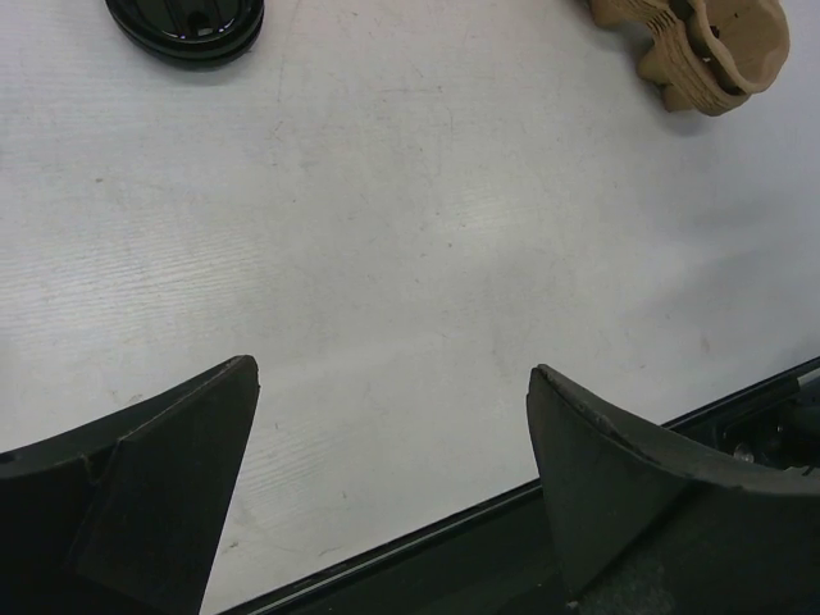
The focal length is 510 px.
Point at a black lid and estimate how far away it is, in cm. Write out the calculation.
Position in the image: (195, 32)
Edges: (127, 33), (256, 33)
Apparent size = 256 − 127 = 129 px
Actual size ≈ 7.2 cm
Distance = focal length × actual size ÷ apparent size = 510 × 7.2 ÷ 129 = 28.5 cm
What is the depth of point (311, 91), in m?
0.35
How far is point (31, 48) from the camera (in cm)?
28.2
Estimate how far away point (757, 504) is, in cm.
5.0
